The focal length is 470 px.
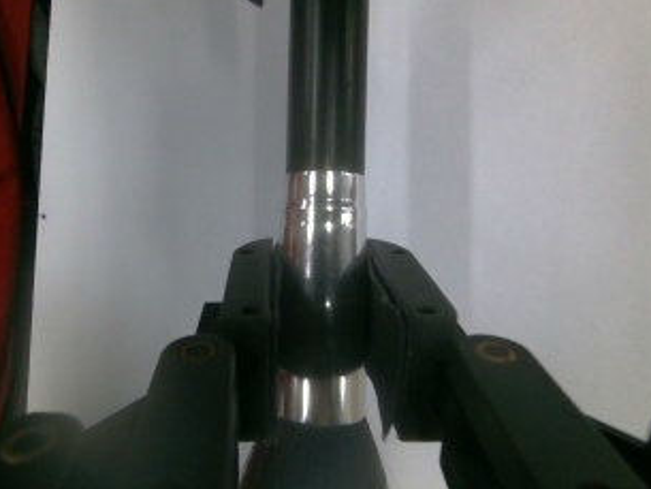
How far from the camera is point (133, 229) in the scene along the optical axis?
0.521ft

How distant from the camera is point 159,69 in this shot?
0.522ft

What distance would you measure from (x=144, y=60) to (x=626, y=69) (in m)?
0.160

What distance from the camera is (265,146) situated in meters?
0.159

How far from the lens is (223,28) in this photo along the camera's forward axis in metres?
0.159

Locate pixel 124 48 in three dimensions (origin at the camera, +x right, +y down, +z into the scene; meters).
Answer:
(-0.072, -0.070, 0.159)

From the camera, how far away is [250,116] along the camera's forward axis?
0.522 feet

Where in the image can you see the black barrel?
(327, 90)

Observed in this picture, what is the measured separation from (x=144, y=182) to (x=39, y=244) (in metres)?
0.045

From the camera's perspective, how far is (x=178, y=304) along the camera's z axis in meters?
0.159

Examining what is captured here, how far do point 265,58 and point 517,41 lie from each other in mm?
83

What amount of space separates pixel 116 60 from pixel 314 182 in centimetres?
12.1

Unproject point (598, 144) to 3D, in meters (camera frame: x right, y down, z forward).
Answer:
(0.087, -0.032, 0.159)

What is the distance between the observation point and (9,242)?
0.668 feet

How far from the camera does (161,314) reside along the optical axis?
6.26 inches
